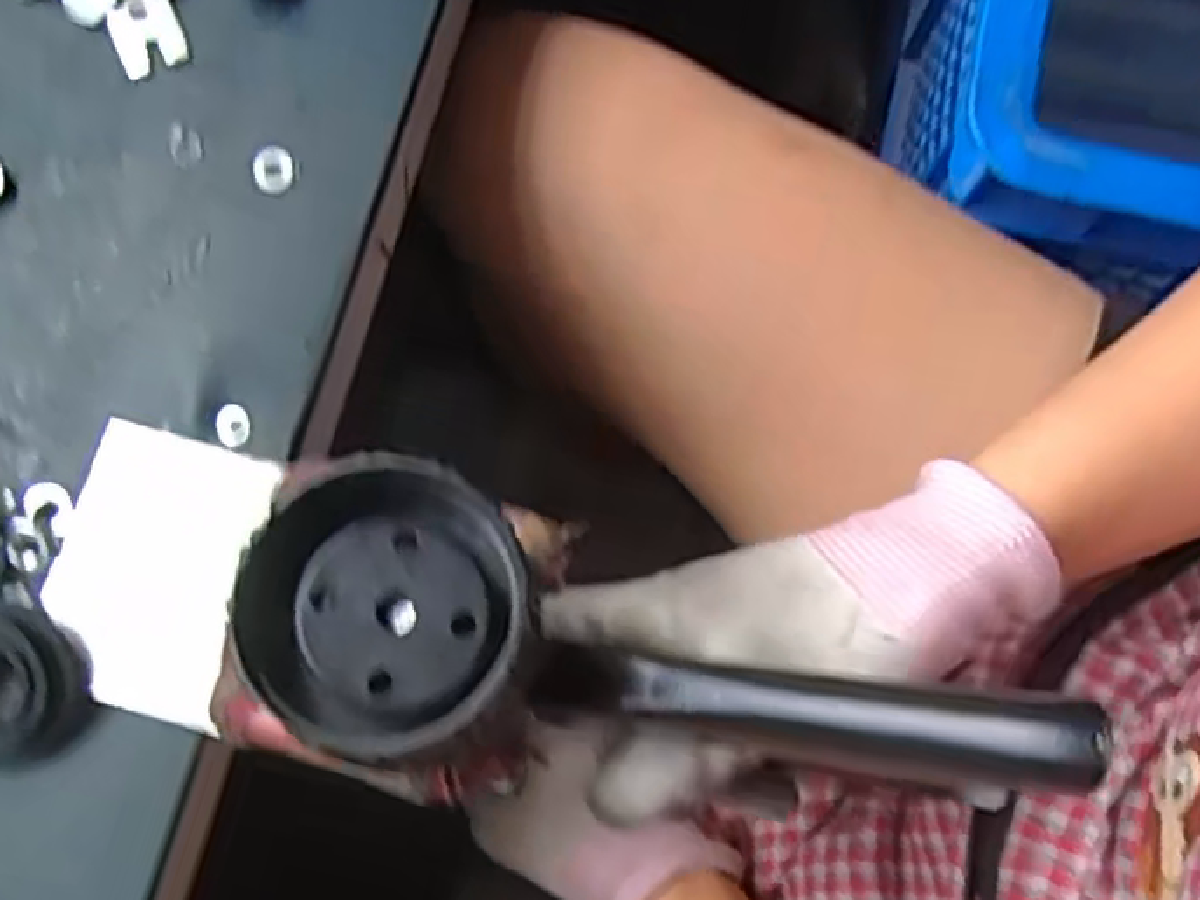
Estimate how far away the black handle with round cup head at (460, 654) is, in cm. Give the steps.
Endpoints: (281, 499), (1080, 793)
Actual span ≈ 19.1 cm
Span in the image = √((1080 - 281)² + (793 - 499)²) = 851 px
Focal length ≈ 1030 px
Distance = focal length · actual span / span in the image = 1030 · 19.1 / 851 = 23.1 cm
